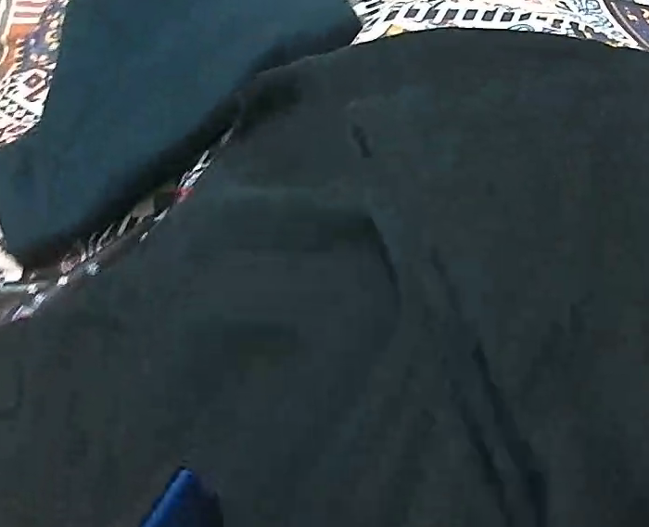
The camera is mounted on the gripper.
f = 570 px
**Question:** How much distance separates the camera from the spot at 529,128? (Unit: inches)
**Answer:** 7.0 inches

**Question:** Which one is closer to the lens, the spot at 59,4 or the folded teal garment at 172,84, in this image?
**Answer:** the folded teal garment at 172,84

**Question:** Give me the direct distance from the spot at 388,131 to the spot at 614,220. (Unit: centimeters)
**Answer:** 7.9 centimeters

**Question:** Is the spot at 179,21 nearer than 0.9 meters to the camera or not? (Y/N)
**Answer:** Y

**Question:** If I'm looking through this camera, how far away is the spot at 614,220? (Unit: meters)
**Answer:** 0.152 meters

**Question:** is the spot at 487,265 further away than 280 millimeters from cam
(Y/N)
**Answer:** N

